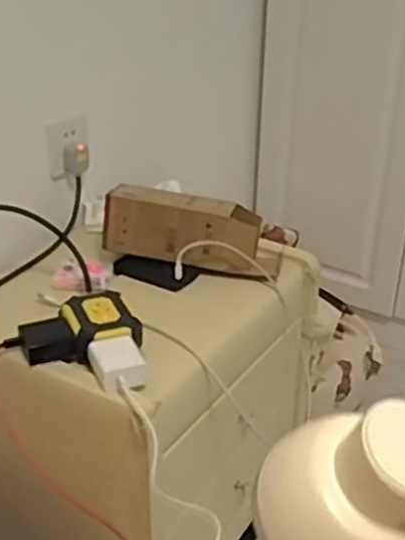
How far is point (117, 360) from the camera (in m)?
0.797
